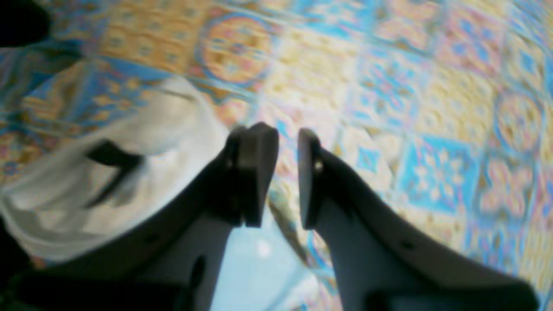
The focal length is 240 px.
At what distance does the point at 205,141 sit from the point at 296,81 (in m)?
0.113

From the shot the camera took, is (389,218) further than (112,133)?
No

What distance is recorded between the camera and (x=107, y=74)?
0.758ft

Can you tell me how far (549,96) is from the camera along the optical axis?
0.280 metres

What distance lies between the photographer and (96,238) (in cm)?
22.4

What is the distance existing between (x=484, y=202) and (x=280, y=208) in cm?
23.6

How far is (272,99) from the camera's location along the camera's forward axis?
0.813 feet

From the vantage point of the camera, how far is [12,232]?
0.714ft

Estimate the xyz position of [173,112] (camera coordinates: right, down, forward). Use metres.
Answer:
(-0.103, -0.043, 0.237)

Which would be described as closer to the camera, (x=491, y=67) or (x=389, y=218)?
(x=389, y=218)

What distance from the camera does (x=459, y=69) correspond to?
0.883 feet

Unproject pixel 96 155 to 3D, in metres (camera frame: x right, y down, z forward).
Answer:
(-0.174, 0.000, 0.228)

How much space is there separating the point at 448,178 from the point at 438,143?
4.2 centimetres

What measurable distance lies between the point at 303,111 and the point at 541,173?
29.9 centimetres

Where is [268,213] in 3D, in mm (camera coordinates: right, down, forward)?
(-8, 59, 245)

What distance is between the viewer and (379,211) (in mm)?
66

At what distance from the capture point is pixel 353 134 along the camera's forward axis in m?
0.256

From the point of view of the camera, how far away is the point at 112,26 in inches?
9.15

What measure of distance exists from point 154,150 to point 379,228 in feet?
0.751

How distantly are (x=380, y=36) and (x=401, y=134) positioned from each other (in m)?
0.111

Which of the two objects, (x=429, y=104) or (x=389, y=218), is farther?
(x=429, y=104)
